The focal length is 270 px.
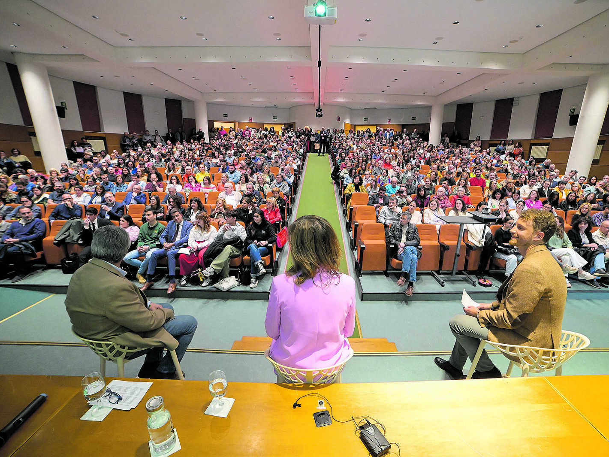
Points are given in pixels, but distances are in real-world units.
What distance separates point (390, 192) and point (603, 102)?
814 cm

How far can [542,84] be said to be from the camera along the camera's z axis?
1073 centimetres

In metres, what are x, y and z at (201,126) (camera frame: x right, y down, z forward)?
(-5.98, -5.96, 16.26)

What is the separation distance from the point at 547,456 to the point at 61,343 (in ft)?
11.5

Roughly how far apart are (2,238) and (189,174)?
3.97m

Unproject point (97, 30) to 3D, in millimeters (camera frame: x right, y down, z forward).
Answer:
(-5380, -5173, 7397)

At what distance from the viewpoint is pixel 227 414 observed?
1038 mm

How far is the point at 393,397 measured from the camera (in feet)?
3.57

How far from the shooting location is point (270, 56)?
8.55m

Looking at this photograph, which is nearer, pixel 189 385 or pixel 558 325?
pixel 189 385

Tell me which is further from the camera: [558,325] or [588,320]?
[588,320]

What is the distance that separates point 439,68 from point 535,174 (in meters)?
4.65

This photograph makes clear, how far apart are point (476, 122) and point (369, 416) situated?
1958cm

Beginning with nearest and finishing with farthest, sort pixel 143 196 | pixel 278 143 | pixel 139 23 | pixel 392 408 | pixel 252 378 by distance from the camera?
pixel 392 408, pixel 252 378, pixel 143 196, pixel 139 23, pixel 278 143

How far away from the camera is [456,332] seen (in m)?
1.79

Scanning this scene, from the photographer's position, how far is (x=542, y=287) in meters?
1.40

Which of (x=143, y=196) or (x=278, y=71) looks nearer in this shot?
(x=143, y=196)

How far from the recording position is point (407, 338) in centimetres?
265

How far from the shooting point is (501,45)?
752 centimetres

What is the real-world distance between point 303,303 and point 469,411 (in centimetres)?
77

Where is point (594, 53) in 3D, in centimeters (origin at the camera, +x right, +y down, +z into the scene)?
(812, -490, 716)

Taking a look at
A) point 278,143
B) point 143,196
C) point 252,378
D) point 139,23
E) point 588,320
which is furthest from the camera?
point 278,143

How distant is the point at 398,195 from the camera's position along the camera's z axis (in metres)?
5.77
